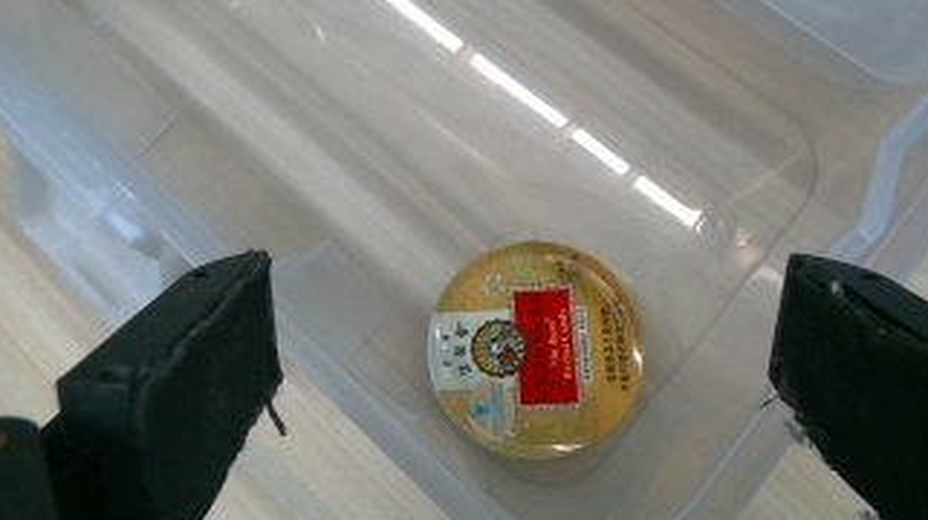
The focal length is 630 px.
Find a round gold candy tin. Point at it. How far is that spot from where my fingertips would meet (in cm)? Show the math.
Where the fingertips would meet: pixel (519, 284), depth ≈ 11.2 cm
Round gold candy tin: pixel (533, 327), depth ≈ 19.8 cm
Ahead = object depth - fingertip depth = 19.8 - 11.2 = 8.6 cm
Right of the fingertips ≈ 1.1 cm
Down from the fingertips ≈ 1.9 cm
Straight-line distance = √(ahead² + right² + down²) = √(8.6² + 1.1² + 1.9²) = 8.9 cm
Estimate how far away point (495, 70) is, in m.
0.26
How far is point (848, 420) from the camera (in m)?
0.08
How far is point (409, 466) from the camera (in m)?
0.22
